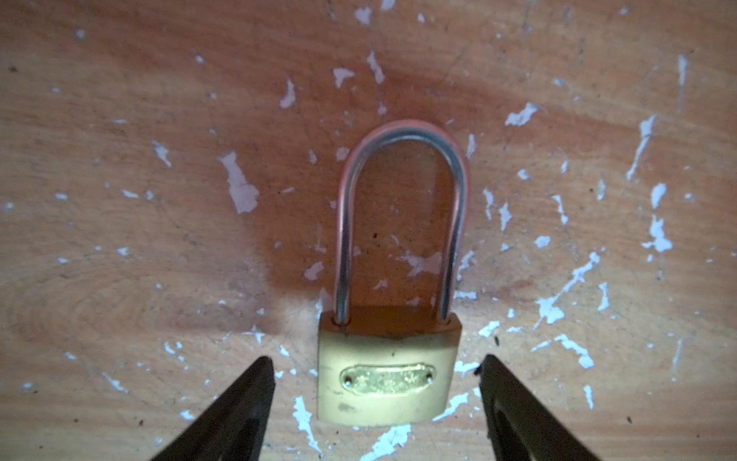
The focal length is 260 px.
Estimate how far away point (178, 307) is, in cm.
10.1
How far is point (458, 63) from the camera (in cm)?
8.5
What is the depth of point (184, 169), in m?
0.086
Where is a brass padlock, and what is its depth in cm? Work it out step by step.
Pixel: (387, 351)
Endpoints: (385, 425), (400, 120)
Apparent size = √((400 − 385)² + (425 − 120)²) = 305 px
Physical size ≈ 11.4 cm
Distance from the camera = focal length × physical size ÷ apparent size = 260 × 11.4 ÷ 305 = 9.7 cm
